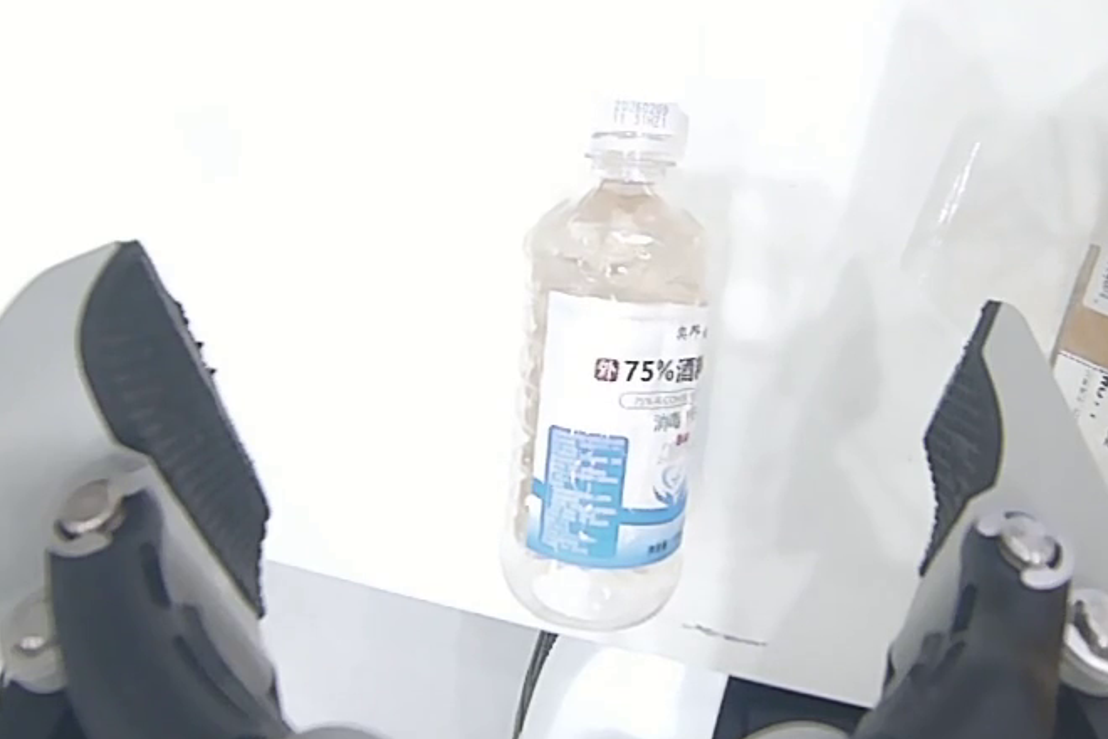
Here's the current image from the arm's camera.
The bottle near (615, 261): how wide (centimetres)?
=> I'd estimate 5.9 centimetres.
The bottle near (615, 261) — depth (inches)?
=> Its depth is about 10.1 inches.
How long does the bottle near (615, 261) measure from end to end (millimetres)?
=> Approximately 178 millimetres.
